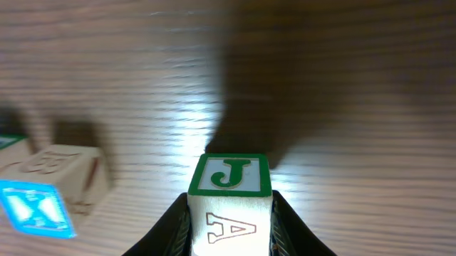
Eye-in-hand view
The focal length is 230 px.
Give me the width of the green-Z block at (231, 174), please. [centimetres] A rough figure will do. ~3 cm
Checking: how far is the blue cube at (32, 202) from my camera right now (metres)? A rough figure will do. ~0.10 m
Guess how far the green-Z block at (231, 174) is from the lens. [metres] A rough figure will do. ~0.09 m
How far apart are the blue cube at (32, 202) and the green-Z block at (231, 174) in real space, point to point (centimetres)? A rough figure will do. ~9 cm
